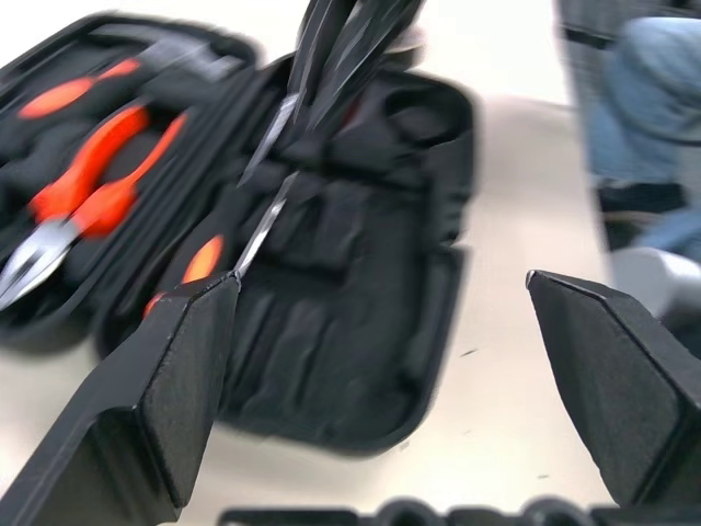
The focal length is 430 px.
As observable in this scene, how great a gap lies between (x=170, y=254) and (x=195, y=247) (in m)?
0.012

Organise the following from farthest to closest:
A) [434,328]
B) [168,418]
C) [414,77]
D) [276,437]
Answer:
1. [414,77]
2. [434,328]
3. [276,437]
4. [168,418]

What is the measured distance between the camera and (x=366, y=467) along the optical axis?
0.173 m

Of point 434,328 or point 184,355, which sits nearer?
point 184,355

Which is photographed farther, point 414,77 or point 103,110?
point 414,77

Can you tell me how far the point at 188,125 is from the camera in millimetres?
245

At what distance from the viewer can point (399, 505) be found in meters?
0.055

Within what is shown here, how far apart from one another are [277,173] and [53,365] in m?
0.138

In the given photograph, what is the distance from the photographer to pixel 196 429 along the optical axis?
7.5 cm

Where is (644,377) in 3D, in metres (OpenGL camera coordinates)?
(0.043, -0.017, -0.064)

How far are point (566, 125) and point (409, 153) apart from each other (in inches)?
5.88

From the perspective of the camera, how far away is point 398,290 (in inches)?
8.51

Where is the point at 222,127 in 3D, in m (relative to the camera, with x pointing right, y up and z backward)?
(-0.073, 0.078, -0.246)

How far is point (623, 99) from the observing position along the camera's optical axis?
0.933 meters

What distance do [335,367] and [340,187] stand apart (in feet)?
0.314

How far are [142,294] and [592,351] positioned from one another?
6.79 inches

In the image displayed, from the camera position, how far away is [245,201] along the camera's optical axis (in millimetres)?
222

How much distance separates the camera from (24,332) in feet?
0.554

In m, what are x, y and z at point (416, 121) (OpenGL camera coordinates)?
(0.042, 0.093, -0.279)

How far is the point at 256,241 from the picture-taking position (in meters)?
0.211

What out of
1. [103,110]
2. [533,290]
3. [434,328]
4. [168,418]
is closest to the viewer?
[168,418]

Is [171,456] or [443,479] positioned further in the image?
[443,479]

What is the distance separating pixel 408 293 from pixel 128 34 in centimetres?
26.8
